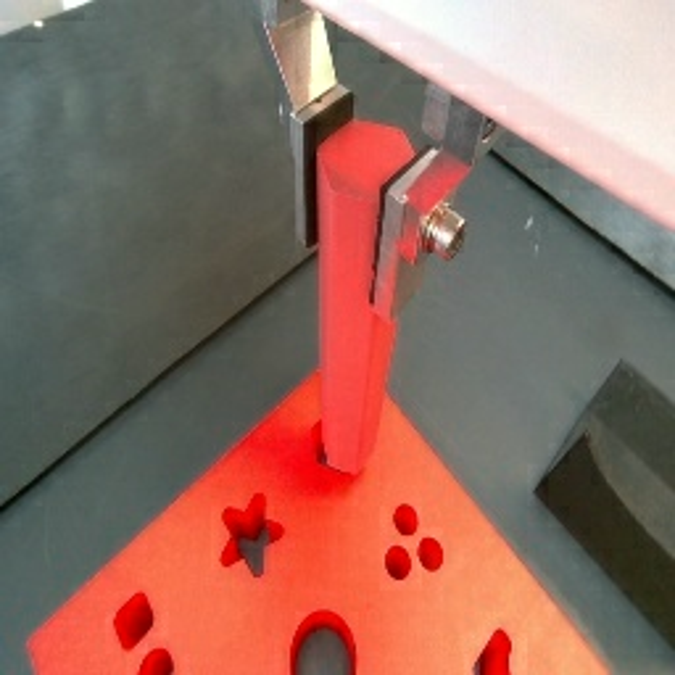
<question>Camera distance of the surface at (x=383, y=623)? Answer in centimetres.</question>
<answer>22.5</answer>
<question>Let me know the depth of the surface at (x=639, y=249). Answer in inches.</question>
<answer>16.2</answer>
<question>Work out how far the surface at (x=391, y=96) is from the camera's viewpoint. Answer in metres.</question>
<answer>0.447</answer>
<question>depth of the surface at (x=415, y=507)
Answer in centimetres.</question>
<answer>25.4</answer>
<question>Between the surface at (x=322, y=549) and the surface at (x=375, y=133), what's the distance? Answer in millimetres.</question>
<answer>179</answer>
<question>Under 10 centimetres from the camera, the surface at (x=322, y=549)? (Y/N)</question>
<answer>N</answer>
